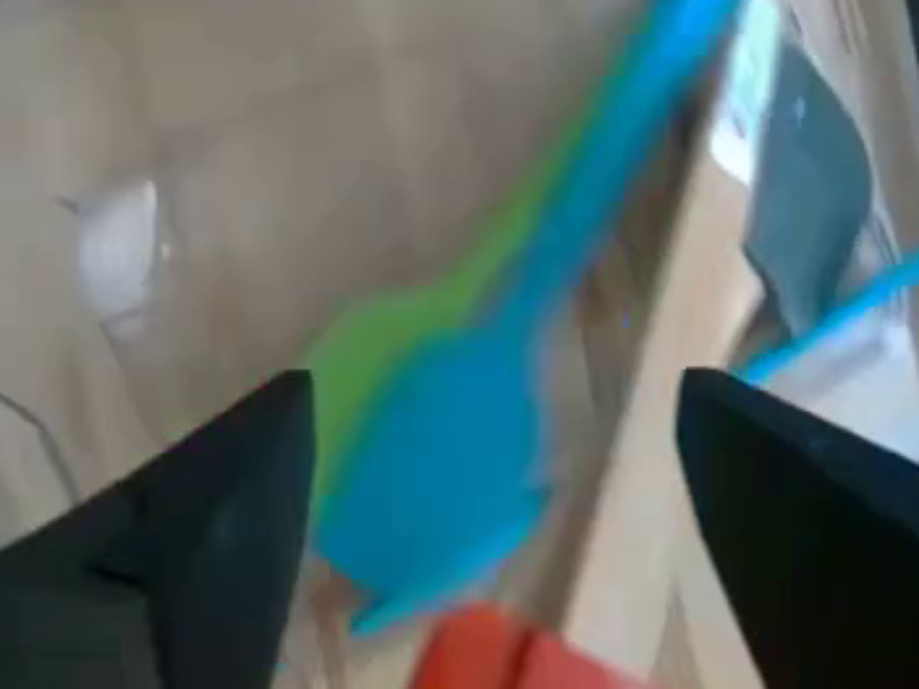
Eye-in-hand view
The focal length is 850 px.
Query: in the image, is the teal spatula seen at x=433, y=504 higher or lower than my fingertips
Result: Lower
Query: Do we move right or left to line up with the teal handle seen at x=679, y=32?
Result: Right
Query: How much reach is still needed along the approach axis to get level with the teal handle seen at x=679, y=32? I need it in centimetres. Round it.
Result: About 15 cm
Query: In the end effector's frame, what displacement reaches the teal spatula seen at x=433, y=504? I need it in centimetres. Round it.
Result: 1 cm left, 9 cm down and 9 cm forward
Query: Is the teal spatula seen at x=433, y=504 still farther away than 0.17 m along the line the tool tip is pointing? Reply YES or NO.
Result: NO
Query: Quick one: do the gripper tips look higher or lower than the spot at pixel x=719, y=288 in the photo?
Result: Lower
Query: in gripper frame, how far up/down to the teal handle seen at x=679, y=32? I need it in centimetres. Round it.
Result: 3 cm up
